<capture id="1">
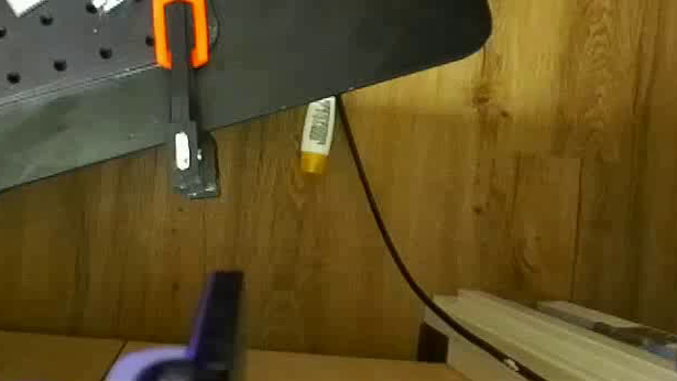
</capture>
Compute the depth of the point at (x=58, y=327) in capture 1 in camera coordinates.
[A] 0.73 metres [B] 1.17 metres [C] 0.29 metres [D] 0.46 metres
B
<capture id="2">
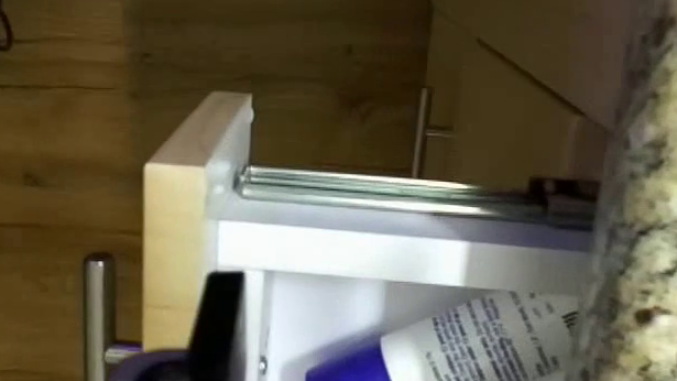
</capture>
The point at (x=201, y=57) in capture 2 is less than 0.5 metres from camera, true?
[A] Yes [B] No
B
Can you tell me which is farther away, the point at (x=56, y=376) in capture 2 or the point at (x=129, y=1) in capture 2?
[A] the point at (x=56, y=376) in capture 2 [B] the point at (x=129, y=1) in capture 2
A
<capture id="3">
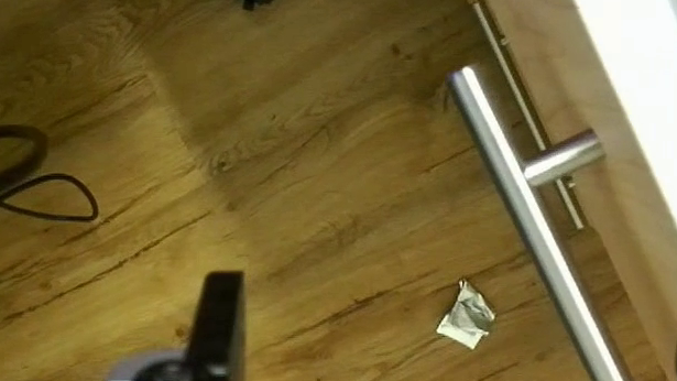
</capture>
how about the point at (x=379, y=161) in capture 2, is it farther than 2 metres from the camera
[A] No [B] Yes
A
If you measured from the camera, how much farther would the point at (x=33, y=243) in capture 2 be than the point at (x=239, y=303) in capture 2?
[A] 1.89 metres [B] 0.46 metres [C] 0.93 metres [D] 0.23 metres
C
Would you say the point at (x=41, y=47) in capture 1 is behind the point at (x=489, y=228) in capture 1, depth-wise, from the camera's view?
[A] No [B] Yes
A
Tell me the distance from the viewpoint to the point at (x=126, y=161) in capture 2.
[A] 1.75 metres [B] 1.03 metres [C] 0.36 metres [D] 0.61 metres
B
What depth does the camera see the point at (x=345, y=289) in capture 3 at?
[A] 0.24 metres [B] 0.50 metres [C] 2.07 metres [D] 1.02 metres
D
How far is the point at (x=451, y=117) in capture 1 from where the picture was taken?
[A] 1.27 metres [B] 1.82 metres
A
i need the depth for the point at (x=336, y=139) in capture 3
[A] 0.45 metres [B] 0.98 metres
B
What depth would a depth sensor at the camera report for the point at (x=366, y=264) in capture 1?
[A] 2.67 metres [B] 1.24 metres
B
